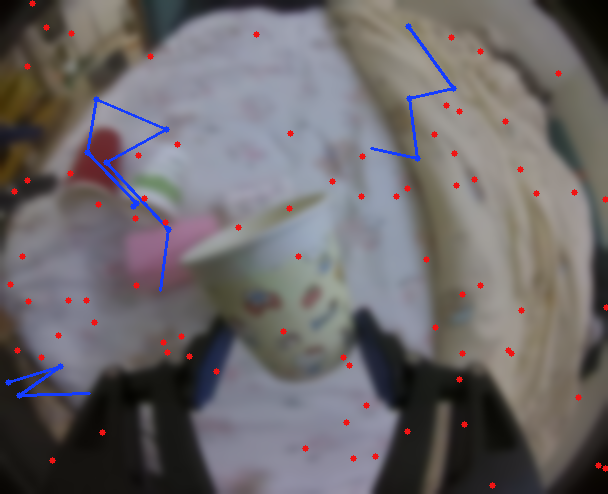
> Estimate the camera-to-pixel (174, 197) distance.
22 cm
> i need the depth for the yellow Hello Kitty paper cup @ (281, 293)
8 cm
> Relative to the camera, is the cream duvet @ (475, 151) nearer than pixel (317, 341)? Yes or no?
No
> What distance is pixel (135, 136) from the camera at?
26 cm
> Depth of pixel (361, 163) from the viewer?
30 cm
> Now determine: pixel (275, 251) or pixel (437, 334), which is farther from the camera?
Pixel (437, 334)
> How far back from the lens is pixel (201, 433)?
19 cm
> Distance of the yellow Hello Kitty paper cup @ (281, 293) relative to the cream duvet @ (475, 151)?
39 cm
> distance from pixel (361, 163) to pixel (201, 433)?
40 cm
